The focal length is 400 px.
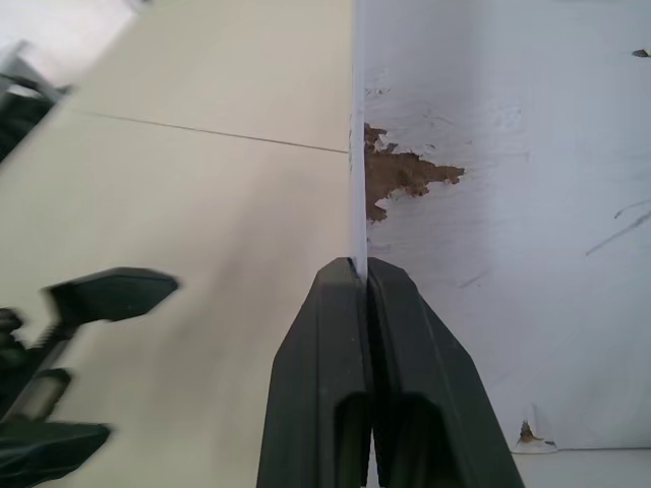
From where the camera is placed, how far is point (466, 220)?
0.14m

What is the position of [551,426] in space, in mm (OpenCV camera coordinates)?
(67, 53, 115)

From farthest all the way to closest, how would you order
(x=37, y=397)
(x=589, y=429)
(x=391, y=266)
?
(x=37, y=397), (x=589, y=429), (x=391, y=266)

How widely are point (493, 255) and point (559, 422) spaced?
5.2 centimetres

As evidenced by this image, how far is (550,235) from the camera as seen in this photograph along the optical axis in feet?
0.43

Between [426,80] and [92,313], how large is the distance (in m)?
0.19

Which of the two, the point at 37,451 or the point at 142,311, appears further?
the point at 142,311

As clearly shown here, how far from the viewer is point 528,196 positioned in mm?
138

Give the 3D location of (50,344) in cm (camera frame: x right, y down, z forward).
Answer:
(-13.4, 5.0, 19.7)

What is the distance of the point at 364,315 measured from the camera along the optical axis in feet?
0.24

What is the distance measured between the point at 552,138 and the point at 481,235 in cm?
4.8

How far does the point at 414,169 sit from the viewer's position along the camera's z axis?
0.14 meters

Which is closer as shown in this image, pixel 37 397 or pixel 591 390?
pixel 591 390

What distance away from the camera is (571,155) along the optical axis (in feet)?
0.47

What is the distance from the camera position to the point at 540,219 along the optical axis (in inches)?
5.30

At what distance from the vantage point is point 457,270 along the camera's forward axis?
0.13 m

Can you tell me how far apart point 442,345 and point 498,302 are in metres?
0.07

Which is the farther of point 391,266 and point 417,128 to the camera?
point 417,128

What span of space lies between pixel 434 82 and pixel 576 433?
12.8cm

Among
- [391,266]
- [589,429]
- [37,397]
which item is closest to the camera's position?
[391,266]

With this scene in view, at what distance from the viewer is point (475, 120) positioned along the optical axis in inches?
5.90

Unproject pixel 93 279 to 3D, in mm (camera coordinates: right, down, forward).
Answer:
(-115, 18, 202)

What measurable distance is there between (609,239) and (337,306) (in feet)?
0.36
